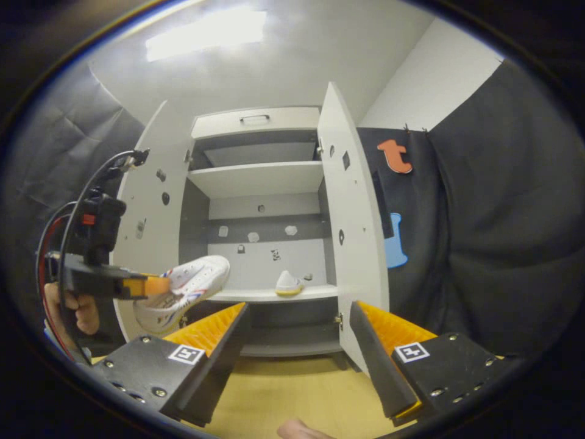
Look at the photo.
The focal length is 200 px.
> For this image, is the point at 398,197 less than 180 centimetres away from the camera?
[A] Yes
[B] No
[A] Yes
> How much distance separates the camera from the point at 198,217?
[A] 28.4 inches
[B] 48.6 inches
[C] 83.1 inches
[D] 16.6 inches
[A] 28.4 inches
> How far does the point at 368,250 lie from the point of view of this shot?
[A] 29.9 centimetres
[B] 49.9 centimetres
[A] 29.9 centimetres
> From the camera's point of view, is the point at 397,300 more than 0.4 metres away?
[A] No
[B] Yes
[B] Yes
